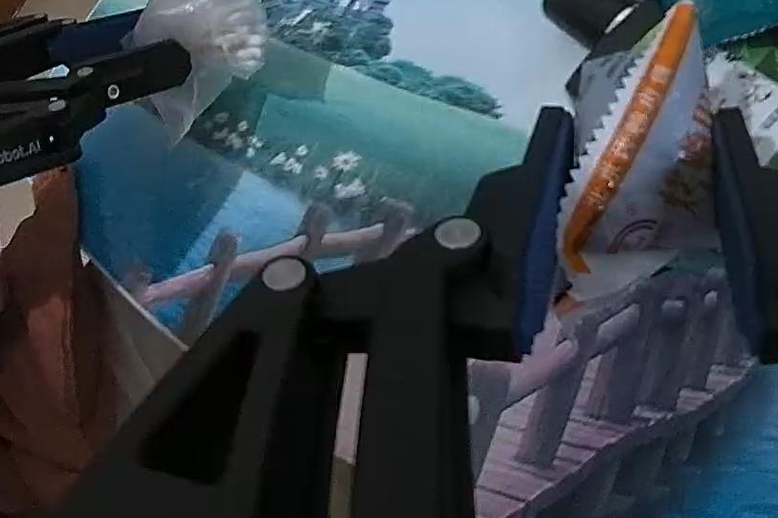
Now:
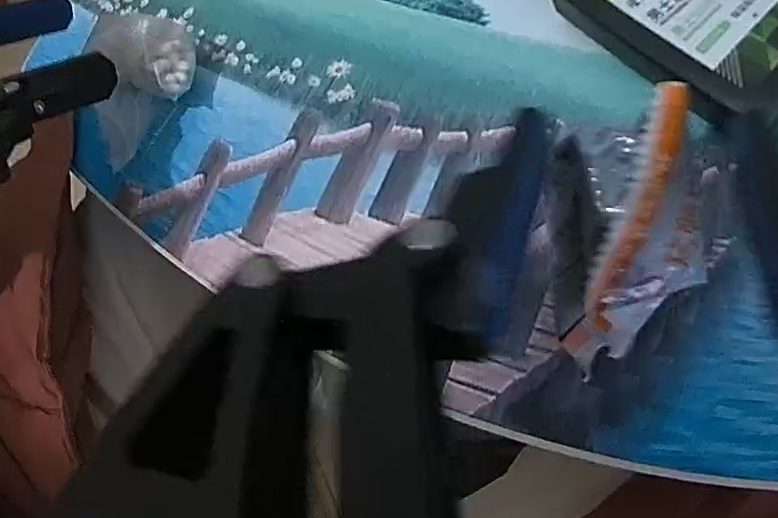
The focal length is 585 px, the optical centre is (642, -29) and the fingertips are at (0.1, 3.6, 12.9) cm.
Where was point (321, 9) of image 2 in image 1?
[324, 92]
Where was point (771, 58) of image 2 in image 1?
out of view
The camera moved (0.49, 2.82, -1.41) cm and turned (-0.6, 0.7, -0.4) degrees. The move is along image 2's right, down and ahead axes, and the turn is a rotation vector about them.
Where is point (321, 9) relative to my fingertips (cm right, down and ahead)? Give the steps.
In image 1: (324, 92)
Lens distortion: too large to triangulate
Depth ≈ 21.6 cm
Right of the camera ≈ -13.3 cm
Down from the camera ≈ 1.6 cm
From the fingertips = (right, down, depth) − fingertips = (-13.3, 1.6, 21.6) − (0.1, 3.6, 12.9) = (-13.4, -2.0, 8.7) cm
Is that point where the fingertips would close? no
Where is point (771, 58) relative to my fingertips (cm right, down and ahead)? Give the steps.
In image 1: out of view, so can't triangulate
Depth ≈ 15.6 cm
Right of the camera = (x − centre x) × depth / focal length = (771 − 642) × 15.6 / 585 = 3.4 cm
Down from the camera = (y − centre y) × depth / focal length = (58 − (-29)) × 15.6 / 585 = 2.3 cm
From the fingertips = (right, down, depth) − fingertips = (3.4, 2.3, 15.6) − (0.1, 3.6, 12.9) = (3.3, -1.3, 2.7) cm
Is that point where the fingertips would close? no
